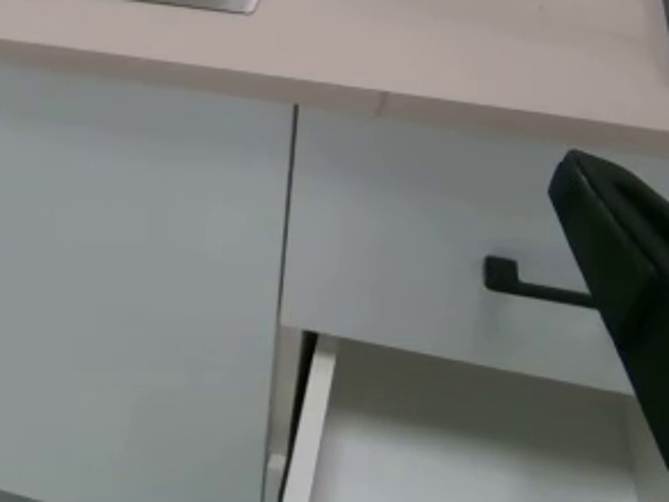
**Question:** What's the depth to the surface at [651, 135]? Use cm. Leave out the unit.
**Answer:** 42.8

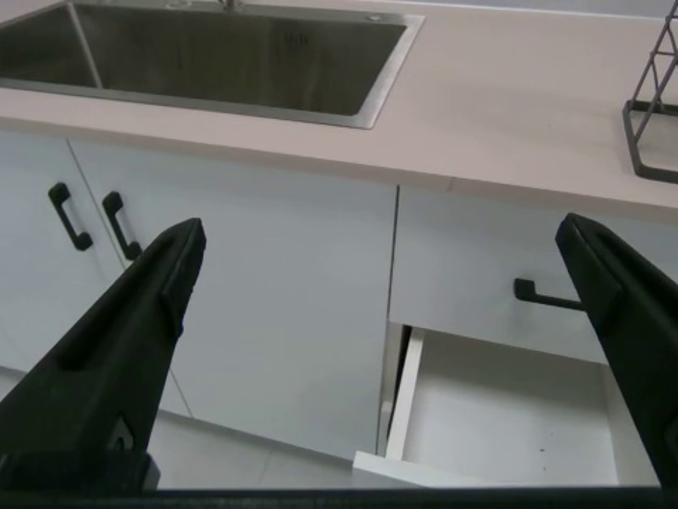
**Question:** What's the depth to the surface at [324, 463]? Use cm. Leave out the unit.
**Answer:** 95.8

